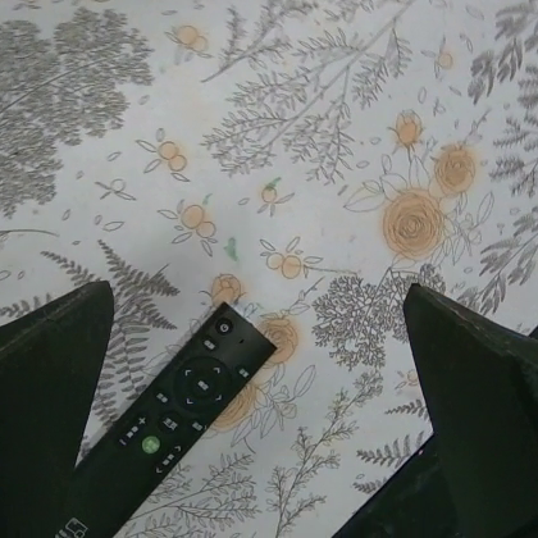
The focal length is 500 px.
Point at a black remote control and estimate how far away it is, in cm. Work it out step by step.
Pixel: (167, 419)
Edges: (128, 409), (182, 456)
Span in the image = sqrt((182 - 128)^2 + (456 - 409)^2) = 72 px
Real span ≈ 3.7 cm
Depth = focal length * real span / span in the image = 500 * 3.7 / 72 = 25.7 cm
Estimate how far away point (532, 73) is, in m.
0.305
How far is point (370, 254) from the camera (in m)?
0.290
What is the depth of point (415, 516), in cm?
31.0
